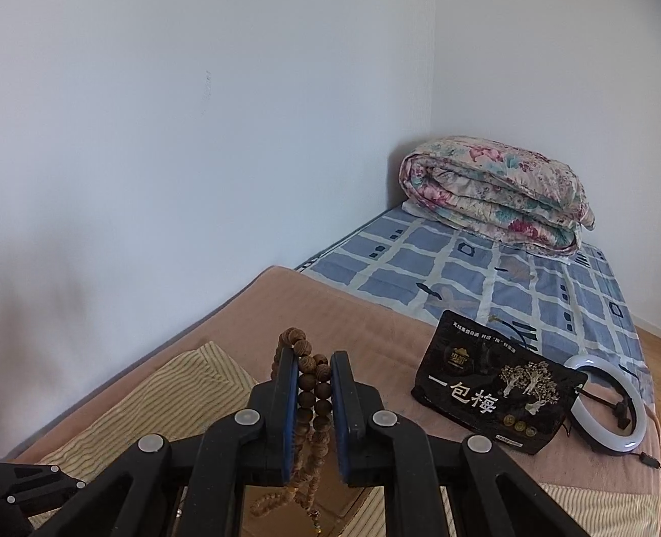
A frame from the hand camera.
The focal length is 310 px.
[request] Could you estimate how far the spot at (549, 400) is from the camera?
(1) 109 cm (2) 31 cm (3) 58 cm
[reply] 2
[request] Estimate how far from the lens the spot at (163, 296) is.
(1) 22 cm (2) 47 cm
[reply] 2
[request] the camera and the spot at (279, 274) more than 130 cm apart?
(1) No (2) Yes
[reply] 1
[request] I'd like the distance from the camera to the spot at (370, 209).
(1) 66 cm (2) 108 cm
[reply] 2
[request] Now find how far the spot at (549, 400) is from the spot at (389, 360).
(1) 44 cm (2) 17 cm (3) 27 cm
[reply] 3
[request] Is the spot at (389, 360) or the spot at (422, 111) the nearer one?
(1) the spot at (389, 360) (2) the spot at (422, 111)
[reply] 1
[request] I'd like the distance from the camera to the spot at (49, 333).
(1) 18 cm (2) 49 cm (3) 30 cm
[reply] 3
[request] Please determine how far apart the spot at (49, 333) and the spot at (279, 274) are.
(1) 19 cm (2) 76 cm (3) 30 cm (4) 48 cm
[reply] 4
